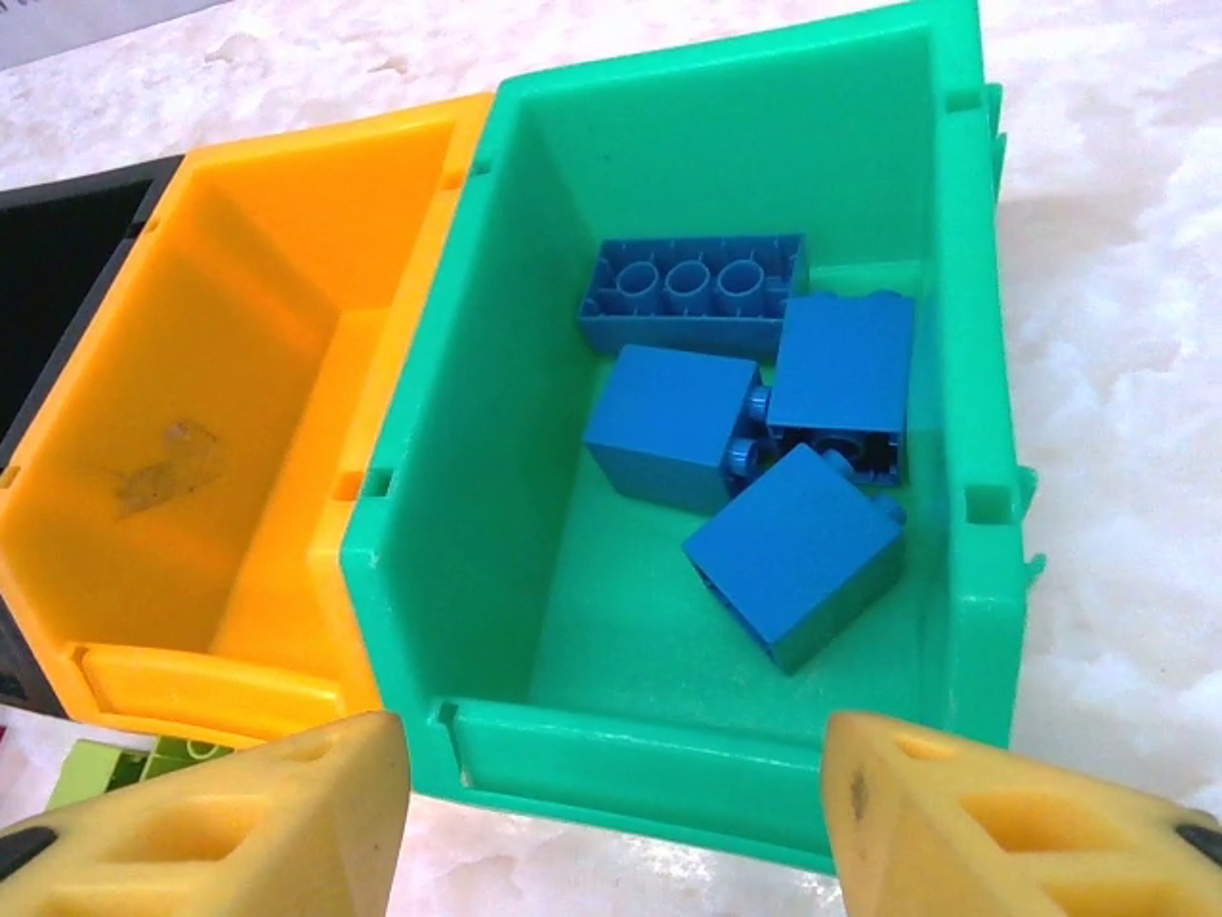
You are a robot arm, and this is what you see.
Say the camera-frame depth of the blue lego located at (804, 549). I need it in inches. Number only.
6.5
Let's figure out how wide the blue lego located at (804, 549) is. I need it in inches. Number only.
1.5
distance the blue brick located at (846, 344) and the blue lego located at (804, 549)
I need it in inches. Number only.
2.1
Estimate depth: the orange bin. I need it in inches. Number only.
9.5
